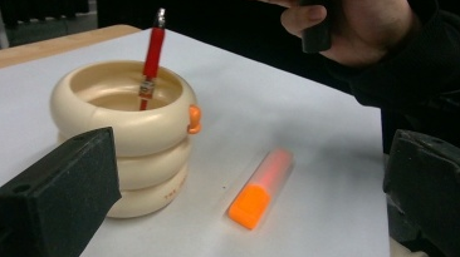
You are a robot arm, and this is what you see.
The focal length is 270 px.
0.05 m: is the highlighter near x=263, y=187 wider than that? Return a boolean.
False
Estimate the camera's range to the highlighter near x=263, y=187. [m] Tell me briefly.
I'd say 0.257 m.
